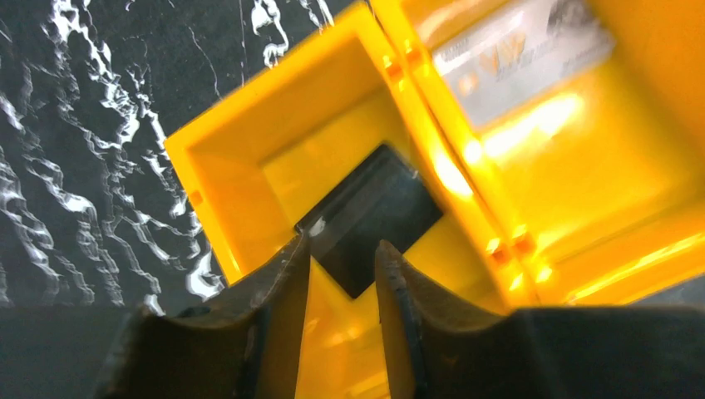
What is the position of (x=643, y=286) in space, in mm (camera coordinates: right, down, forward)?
(132, 37, 158)

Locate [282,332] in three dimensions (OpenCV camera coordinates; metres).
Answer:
(-0.015, 0.030, 0.082)

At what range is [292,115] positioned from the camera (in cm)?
20.0

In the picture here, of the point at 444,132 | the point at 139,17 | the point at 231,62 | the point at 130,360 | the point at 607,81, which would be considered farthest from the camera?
the point at 139,17

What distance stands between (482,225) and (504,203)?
0.01 metres

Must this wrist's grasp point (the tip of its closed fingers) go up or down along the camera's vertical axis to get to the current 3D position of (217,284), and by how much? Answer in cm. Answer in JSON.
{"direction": "down", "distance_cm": 4.2}

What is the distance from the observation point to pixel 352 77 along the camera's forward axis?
19.1cm

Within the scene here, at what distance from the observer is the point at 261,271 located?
0.11 m

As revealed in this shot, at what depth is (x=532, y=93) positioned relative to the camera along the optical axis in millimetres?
204

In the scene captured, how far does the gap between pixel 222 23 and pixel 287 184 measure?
130 millimetres

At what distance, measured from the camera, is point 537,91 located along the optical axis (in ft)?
0.67

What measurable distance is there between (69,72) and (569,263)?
15.57 inches

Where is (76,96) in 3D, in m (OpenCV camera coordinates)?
(-0.225, -0.089, 0.296)

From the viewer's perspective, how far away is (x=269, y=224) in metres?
0.22

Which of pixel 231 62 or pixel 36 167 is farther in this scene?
pixel 36 167

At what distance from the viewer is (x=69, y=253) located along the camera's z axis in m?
0.30

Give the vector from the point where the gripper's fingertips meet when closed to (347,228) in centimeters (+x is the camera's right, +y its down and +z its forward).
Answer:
(0.4, -0.2, 8.1)

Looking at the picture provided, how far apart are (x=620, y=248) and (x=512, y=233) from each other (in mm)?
88

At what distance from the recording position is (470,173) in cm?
14.3

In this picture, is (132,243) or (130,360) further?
(132,243)

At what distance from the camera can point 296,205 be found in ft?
0.79

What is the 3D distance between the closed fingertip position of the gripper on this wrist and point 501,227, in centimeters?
6.4

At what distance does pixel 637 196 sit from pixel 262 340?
21.7 centimetres

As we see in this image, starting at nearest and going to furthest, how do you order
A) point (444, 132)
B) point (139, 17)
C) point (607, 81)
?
point (444, 132) < point (607, 81) < point (139, 17)

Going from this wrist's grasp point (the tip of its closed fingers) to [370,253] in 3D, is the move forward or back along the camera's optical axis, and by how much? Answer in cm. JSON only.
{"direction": "forward", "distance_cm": 7.8}

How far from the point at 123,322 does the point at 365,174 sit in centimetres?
19.9

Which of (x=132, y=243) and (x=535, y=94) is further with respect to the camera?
(x=132, y=243)
